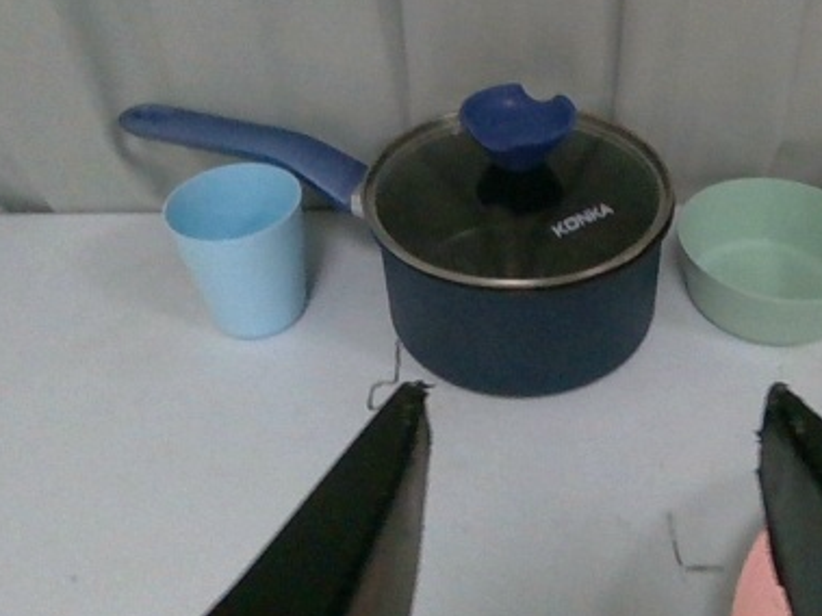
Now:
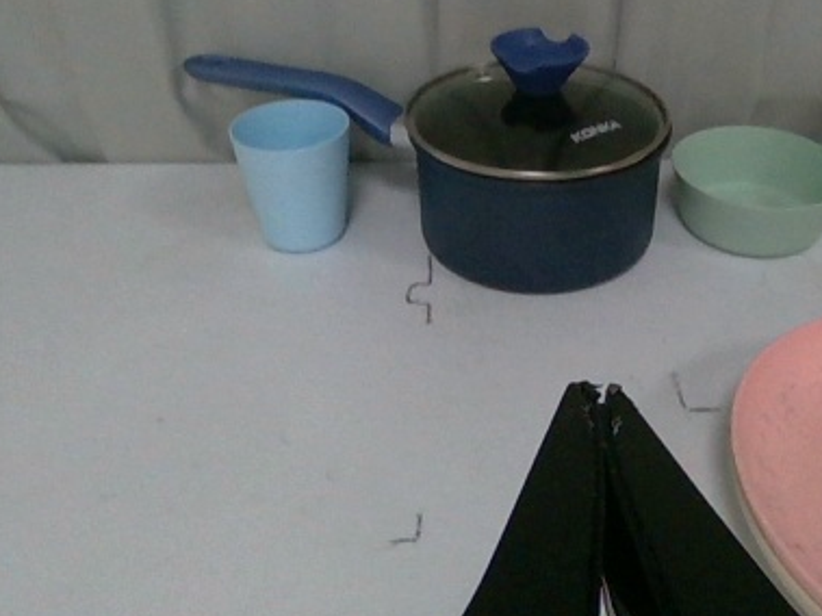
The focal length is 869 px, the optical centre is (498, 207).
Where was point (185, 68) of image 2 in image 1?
[121, 123]
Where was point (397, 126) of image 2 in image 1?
[357, 198]
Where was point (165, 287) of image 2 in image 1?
[99, 385]
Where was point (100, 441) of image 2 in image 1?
[5, 605]
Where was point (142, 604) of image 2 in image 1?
out of view
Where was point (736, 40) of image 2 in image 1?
[755, 86]
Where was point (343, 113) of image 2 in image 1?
[296, 182]
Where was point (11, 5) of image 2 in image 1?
out of view
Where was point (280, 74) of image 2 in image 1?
[227, 132]
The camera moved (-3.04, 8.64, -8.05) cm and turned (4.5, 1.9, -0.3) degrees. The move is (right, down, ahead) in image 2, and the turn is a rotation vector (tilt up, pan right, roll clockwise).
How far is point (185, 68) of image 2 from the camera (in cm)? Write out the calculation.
In image 1: (121, 123)
Lens distortion: small
Corrected for the turn = (121, 123) rotated by (-4.5, -1.9, 0.3) degrees = (88, 189)
Disparity in y = 189 − 68 = 121 px
Pixels from centre = 189 − 207 = -18 px
Depth = (focal length × move down − pixels from centre × move ahead) ÷ disparity = (869 × 8.64 − (-18) × (-8.05)) ÷ 121 = (7508.16 − 144.9) ÷ 121 = 7363.26 ÷ 121 = 60.9 cm
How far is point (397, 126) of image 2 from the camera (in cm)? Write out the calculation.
In image 1: (357, 198)
Lens distortion: small
Corrected for the turn = (357, 198) rotated by (-4.5, -1.9, 0.3) degrees = (327, 266)
Disparity in y = 266 − 126 = 140 px
Pixels from centre = 266 − 207 = 59 px
Depth = (focal length × move down − pixels from centre × move ahead) ÷ disparity = (869 × 8.64 − 59 × (-8.05)) ÷ 140 = (7508.16 − (-474.95)) ÷ 140 = 7983.11 ÷ 140 = 57.0 cm
